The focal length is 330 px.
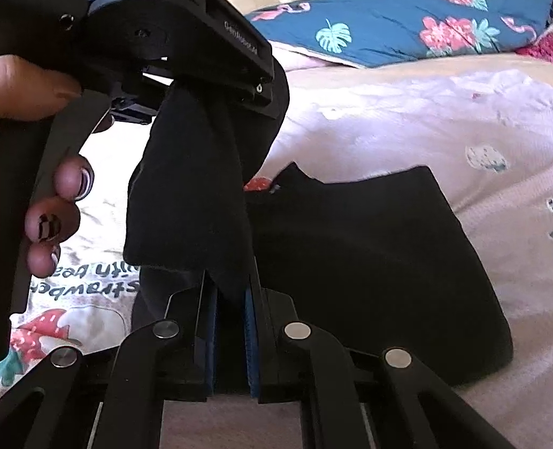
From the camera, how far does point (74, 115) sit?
90mm

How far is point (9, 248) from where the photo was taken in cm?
7.4

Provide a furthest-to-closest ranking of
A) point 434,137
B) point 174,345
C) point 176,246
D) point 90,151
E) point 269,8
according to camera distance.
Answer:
point 269,8, point 90,151, point 434,137, point 176,246, point 174,345

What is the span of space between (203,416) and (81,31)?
19.8 centimetres

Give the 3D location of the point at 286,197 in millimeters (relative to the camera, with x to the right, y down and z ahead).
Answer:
(11, -27, 335)

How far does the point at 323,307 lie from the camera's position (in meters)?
0.208

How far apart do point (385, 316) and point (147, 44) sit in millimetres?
190

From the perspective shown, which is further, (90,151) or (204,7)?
(90,151)

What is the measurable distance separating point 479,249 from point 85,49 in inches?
11.33

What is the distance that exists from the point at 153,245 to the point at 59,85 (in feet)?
0.202

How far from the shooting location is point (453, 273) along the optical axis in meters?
0.200

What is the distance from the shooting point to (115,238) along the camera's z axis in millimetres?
356

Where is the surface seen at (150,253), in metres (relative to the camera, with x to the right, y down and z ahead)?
(-0.043, 0.011, 0.106)

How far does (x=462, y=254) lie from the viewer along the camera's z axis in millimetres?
208

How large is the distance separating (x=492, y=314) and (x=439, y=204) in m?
0.121

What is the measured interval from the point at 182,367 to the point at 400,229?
0.738 ft

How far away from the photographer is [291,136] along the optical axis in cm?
50.0

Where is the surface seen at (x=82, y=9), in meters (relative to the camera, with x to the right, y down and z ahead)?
(-0.050, -0.056, 0.062)

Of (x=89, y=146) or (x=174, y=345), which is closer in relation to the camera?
(x=174, y=345)

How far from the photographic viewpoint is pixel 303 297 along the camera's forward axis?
0.218 meters

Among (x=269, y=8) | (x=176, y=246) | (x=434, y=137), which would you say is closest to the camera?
(x=176, y=246)

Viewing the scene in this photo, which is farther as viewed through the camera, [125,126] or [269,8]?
[269,8]

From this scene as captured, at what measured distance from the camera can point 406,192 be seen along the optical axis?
290 millimetres
